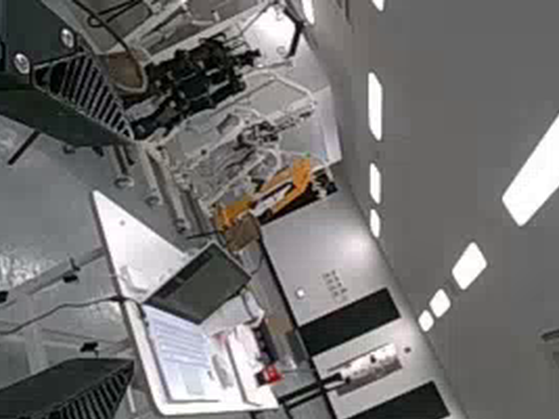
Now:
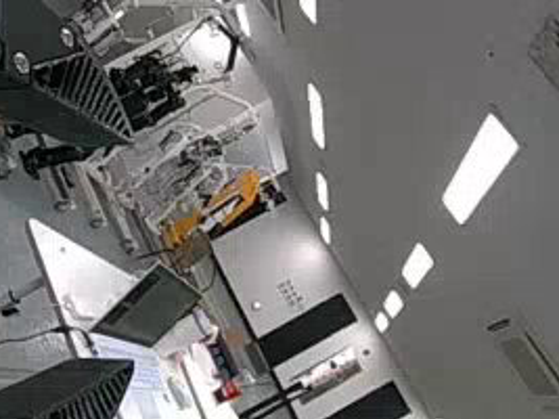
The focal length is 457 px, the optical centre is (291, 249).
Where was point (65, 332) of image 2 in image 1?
[121, 301]
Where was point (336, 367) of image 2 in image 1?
[375, 362]
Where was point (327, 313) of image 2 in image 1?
[371, 307]
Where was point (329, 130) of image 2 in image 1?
[387, 123]
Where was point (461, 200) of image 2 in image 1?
[523, 200]
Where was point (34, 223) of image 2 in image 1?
[98, 195]
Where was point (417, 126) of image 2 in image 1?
[482, 121]
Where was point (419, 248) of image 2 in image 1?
[473, 247]
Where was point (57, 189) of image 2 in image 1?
[118, 166]
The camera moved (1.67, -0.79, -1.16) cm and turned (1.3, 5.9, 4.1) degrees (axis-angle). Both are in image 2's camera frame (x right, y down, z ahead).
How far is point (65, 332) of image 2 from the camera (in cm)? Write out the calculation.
Same point in image 1: (121, 301)
Lens distortion: small
With the camera's turn undone = (121, 301) rotated by (-1.3, -5.9, -4.1) degrees = (69, 328)
Shift in x = 69 - 65 = 4 px, too small to triangulate
Depth by eye ≈ 97.8 cm
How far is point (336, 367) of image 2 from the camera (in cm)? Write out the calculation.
Same point in image 1: (375, 362)
Lens distortion: small
With the camera's turn undone = (375, 362) rotated by (-1.3, -5.9, -4.1) degrees = (336, 367)
Shift in x = 336 - 336 = 0 px, too small to triangulate
Depth by eye ≈ 878.0 cm
